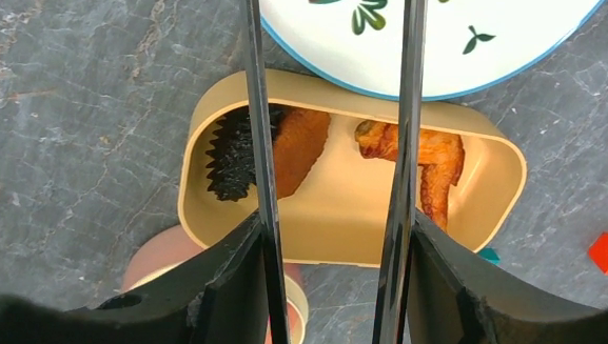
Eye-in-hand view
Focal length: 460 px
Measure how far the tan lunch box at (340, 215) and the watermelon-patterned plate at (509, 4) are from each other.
The distance is about 6.3in.
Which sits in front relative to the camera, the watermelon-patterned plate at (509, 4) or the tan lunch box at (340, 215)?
It looks like the watermelon-patterned plate is nearer.
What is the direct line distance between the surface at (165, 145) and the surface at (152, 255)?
2.5in
